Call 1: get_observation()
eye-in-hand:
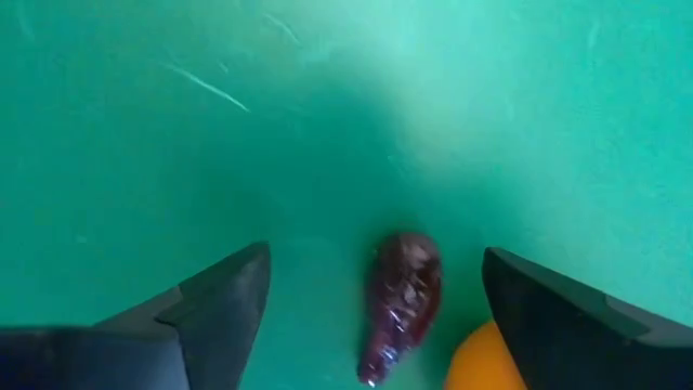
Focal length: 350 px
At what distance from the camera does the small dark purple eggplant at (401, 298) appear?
105 millimetres
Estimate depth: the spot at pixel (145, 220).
116 millimetres
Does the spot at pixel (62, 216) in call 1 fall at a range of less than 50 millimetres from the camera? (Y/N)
N
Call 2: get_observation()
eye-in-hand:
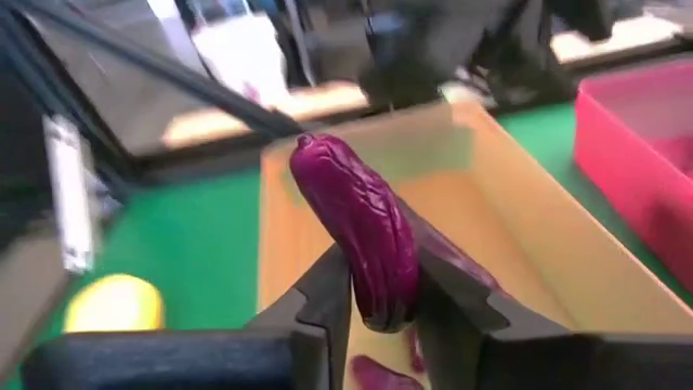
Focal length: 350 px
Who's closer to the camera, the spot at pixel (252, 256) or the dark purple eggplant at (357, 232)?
The dark purple eggplant at (357, 232)
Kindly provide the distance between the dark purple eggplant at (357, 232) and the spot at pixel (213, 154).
389 millimetres
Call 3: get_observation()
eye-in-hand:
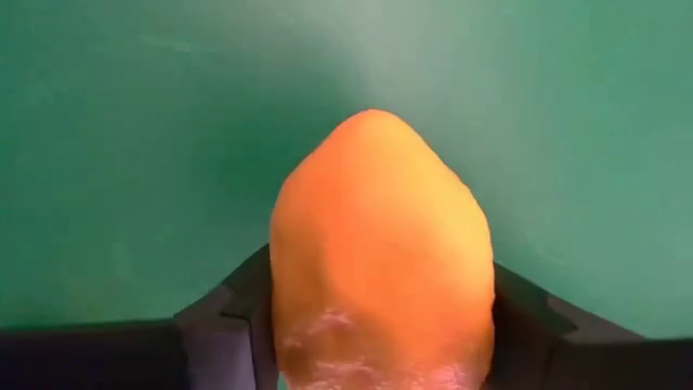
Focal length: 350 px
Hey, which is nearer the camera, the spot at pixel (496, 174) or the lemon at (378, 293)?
The lemon at (378, 293)
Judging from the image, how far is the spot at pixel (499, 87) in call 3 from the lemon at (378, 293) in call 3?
96 millimetres
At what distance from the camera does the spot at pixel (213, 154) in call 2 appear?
432 millimetres
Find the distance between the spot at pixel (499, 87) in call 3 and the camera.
127 millimetres
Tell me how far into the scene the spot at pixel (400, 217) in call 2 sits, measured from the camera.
90 millimetres
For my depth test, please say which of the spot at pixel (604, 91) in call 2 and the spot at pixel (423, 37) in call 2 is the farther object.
The spot at pixel (604, 91) in call 2
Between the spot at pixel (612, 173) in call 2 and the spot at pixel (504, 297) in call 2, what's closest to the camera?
The spot at pixel (504, 297) in call 2
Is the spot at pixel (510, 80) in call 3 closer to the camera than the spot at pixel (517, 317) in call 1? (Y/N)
N
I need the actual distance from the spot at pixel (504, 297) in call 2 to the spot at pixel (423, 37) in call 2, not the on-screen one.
99 millimetres
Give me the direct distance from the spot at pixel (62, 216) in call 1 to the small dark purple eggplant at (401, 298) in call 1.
114 millimetres
